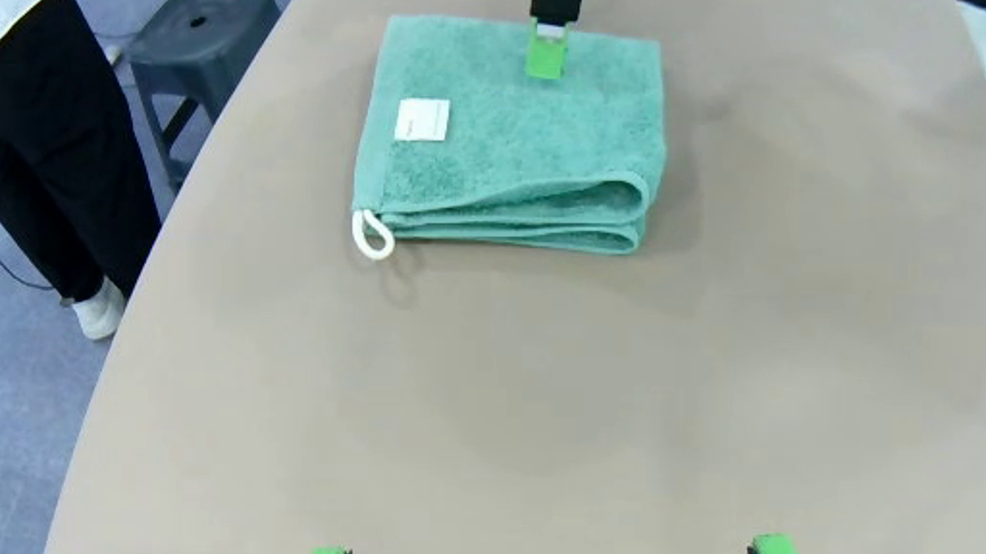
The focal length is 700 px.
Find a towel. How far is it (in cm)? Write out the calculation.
Pixel: (542, 162)
Edges: (366, 124), (664, 145)
Size in pixels = √((664 − 366)² + (145 − 124)²) = 299 px
Physical size ≈ 18.3 cm
Depth = focal length × physical size ÷ size in pixels = 700 × 18.3 ÷ 299 = 42.8 cm
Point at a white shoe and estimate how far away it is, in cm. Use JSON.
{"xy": [101, 312], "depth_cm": 126.2}
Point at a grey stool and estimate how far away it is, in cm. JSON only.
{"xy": [195, 49], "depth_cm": 111.0}
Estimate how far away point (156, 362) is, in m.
0.360
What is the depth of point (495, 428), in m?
0.354
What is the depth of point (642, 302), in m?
0.387
